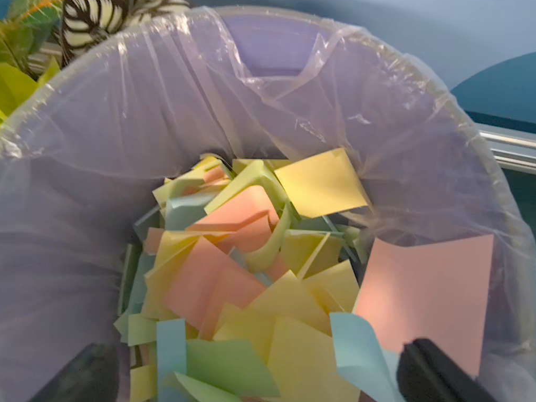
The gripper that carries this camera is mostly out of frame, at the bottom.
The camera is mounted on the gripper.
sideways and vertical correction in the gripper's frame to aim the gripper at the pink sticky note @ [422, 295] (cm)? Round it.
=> 8 centimeters right, 4 centimeters down
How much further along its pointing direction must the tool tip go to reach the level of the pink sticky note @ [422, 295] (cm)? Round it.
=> 6 centimeters
